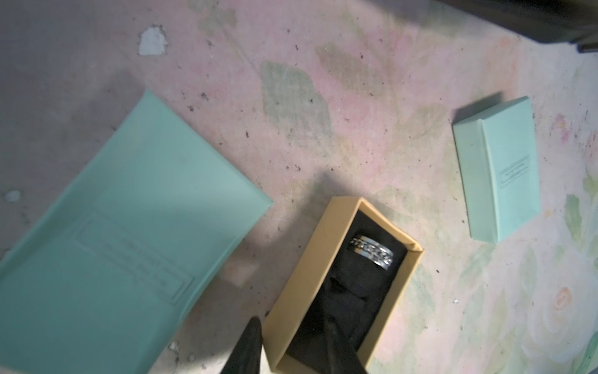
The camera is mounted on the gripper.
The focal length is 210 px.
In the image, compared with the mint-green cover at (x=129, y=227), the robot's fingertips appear lower.
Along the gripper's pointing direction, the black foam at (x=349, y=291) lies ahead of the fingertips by 0.8 cm.
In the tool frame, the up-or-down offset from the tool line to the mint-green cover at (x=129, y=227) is 5.2 cm up.
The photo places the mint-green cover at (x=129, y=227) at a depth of 6.5 cm.
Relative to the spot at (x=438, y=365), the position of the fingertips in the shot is higher.
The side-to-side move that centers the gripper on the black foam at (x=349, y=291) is 2.7 cm right.
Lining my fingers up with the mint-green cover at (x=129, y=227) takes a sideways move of 5.0 cm left.
